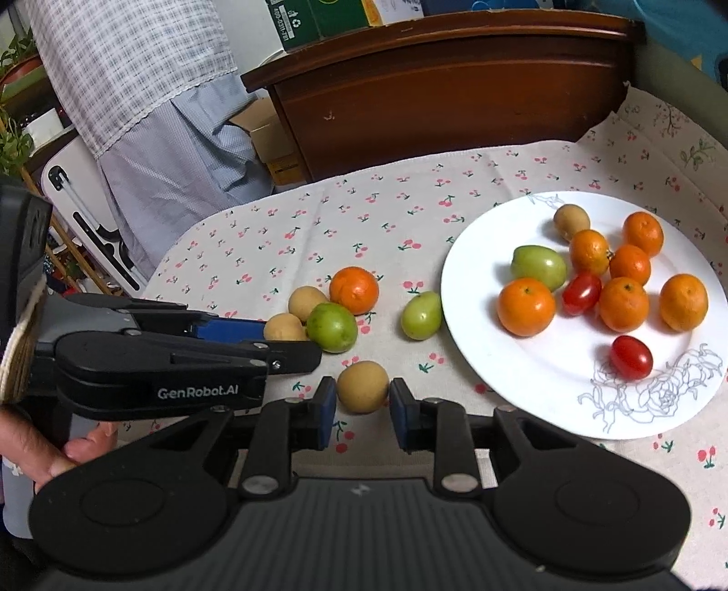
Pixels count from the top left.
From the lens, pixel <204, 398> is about 4.5 inches away.
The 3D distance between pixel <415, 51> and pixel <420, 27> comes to 1.3 inches.
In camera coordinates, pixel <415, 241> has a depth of 10.5 inches.
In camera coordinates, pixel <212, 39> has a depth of 18.9 inches.
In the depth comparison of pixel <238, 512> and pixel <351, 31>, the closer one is pixel <238, 512>.
